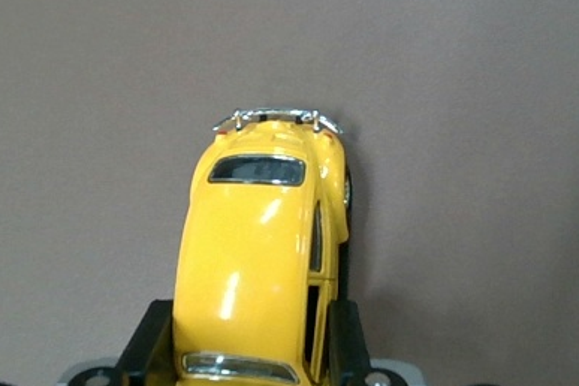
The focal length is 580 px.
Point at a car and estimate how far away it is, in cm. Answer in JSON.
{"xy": [262, 259], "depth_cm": 14.4}
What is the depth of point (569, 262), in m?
0.159
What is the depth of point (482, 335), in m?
0.158
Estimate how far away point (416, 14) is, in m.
0.189
